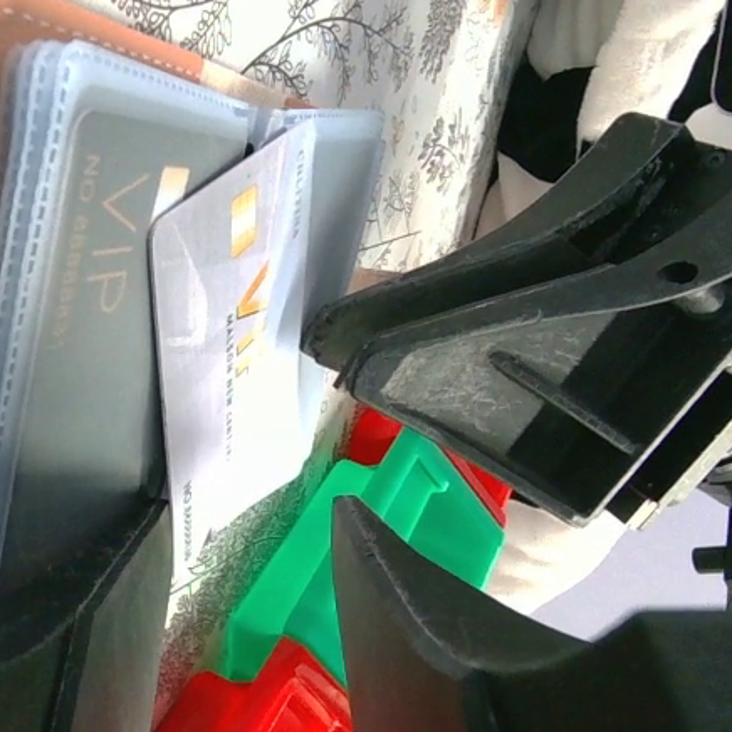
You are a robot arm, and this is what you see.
- How far to go forward till I'm level with the white credit card at <230, 239>? Tell me briefly.
- Approx. 0.021 m.
- Sideways distance, fingertips to the card holder at <123, 133>? Tell me briefly.
- Should be 0.015 m left.
- Tell me the sideways distance I'd have to cover to line up with the white credit card at <230, 239>. Tell me briefly.
- From here, 0.003 m left.
